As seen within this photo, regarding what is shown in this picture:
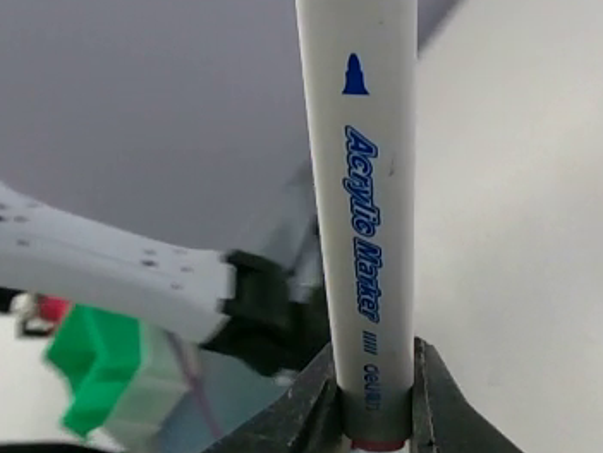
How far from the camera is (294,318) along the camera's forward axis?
59.4 cm

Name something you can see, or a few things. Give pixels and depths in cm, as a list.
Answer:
- white pen [358, 157]: 8.4 cm

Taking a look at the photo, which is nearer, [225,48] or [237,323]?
[237,323]

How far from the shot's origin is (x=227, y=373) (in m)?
0.86

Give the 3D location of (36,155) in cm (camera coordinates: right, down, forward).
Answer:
(-29.3, -7.8, 81.5)

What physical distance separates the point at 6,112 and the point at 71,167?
8.9cm

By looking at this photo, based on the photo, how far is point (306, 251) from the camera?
78.6 cm

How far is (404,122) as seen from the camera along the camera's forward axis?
82mm

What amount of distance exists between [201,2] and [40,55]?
0.17 metres

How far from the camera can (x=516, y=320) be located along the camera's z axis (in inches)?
18.86

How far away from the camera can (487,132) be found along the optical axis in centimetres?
58.7

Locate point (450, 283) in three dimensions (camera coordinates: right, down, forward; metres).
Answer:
(0.126, 0.048, 0.558)

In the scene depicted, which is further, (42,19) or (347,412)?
(42,19)

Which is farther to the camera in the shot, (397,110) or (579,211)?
(579,211)

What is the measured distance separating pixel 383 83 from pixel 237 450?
0.160ft

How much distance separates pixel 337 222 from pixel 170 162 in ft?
2.53

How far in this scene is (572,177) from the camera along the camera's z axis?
0.48 metres

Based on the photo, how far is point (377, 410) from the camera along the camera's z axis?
11.5cm
